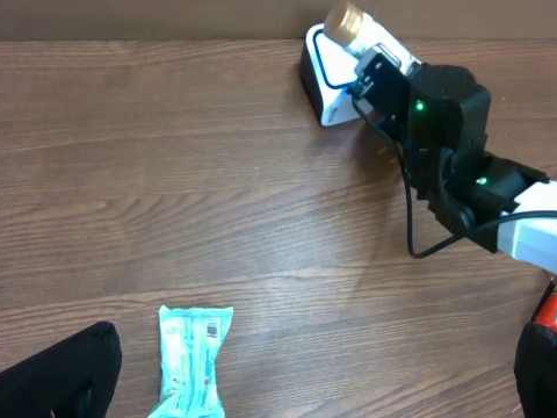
the package located at (x=195, y=326) distance (gripper tips): 383 millimeters
